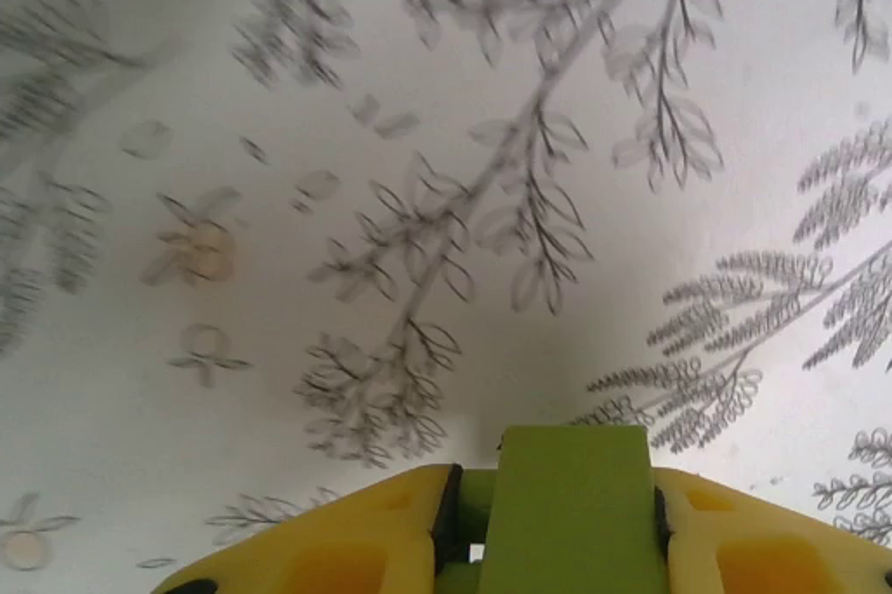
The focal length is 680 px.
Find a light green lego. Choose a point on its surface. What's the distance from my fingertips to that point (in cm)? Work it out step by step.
Where the fingertips would meet: pixel (550, 502), depth ≈ 9.4 cm
Light green lego: pixel (566, 575), depth ≈ 7.3 cm
Ahead = object depth - fingertip depth = 7.3 - 9.4 = -2.1 cm
Right of the fingertips ≈ 0.1 cm
Down from the fingertips ≈ 0.0 cm
Distance = √(ahead² + right² + down²) = √((-2.1)² + 0.1² + 0.0²) = 2.1 cm
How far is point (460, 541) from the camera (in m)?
0.083
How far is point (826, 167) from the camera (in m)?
0.097
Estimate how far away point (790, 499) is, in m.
0.115
